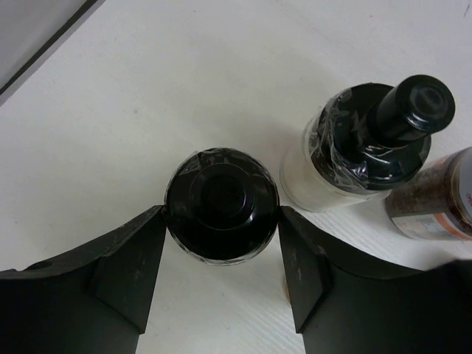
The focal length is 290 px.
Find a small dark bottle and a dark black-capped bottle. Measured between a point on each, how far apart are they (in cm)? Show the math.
Small dark bottle: at (222, 197), depth ≈ 12.5 cm
Dark black-capped bottle: at (366, 145), depth ≈ 13.7 cm
Gap across the image ≈ 7.3 cm
Depth gap = 13.7 - 12.5 = 1.2 cm
Distance = √(gap across the image² + depth gap²) = √(7.3² + 1.2²) = 7.4 cm
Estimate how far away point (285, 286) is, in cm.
23.2
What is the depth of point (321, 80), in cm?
27.0
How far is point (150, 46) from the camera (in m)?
0.275
